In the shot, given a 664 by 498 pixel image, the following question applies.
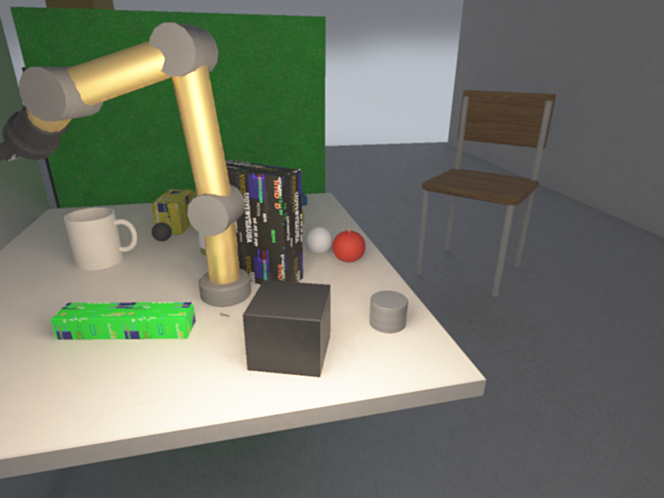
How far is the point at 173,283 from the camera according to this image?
0.787 m

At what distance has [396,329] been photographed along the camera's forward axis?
64.5 centimetres

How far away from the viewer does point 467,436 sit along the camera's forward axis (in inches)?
48.47

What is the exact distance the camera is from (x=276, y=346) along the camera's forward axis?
54.4 centimetres

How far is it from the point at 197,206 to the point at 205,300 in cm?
16.2

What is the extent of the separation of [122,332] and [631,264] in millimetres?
2524

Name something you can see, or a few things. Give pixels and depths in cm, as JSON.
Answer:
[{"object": "ball", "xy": [319, 240], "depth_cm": 87.9}, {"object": "box", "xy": [269, 221], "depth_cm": 72.2}, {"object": "cylinder", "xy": [388, 311], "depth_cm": 63.1}, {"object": "mug", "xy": [96, 237], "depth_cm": 81.4}]

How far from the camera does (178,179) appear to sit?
1349mm

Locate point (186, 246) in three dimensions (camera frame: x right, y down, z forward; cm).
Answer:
(-31.7, -0.5, 94.2)

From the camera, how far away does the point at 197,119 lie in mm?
611

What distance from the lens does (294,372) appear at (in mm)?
557

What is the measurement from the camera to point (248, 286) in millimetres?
731

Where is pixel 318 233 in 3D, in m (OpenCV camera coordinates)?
(-0.028, -0.031, 0.882)

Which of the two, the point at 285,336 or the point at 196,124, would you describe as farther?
the point at 196,124

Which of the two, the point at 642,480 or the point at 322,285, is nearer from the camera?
the point at 322,285

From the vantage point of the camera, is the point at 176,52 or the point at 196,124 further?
the point at 196,124

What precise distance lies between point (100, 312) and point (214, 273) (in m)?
0.172

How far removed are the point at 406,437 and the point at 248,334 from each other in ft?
2.829
